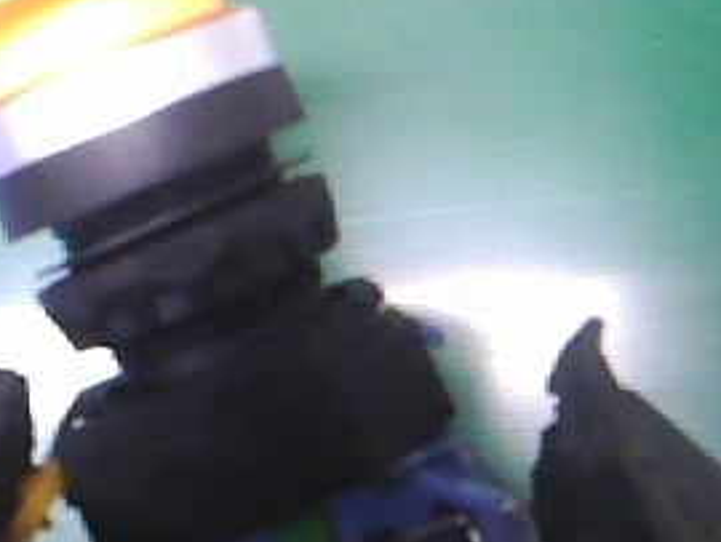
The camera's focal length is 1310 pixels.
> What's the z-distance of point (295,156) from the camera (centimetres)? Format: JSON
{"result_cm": 20.3}
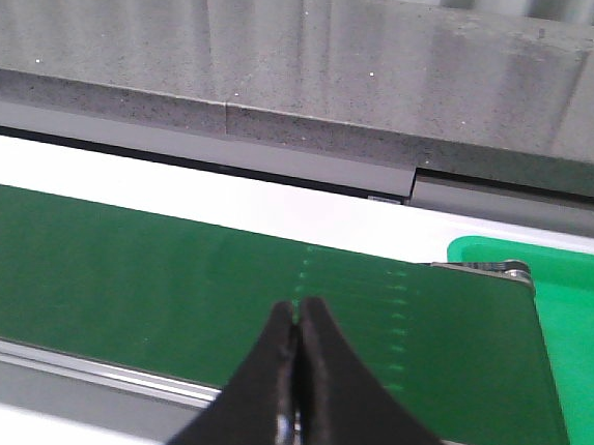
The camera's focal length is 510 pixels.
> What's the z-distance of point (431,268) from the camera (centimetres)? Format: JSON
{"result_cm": 40.6}
